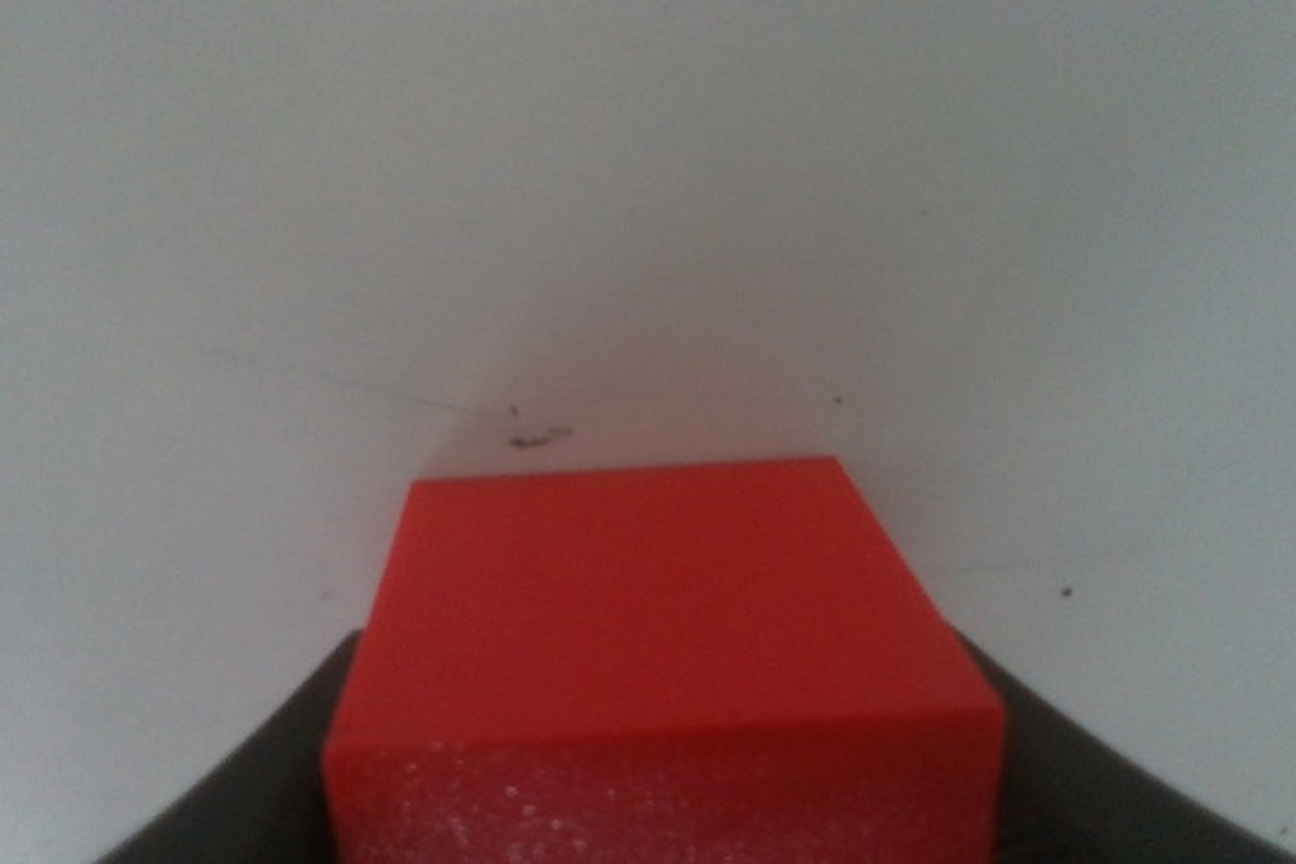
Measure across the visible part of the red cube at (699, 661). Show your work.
Physical size ~ 5.1 cm
Edge pixels: (354, 661), (968, 661)
Apparent size = 968 - 354 = 614 px
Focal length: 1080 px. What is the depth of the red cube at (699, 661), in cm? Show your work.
Depth = focal length * physical size / apparent size = 1080 * 5.1 / 614 = 9.0 cm
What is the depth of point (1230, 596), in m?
0.137
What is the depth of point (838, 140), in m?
0.112
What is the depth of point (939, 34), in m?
0.109
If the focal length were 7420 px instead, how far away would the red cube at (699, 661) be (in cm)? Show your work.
Depth = focal length * physical size / apparent size = 7420 * 5.1 / 614 = 61.6 cm
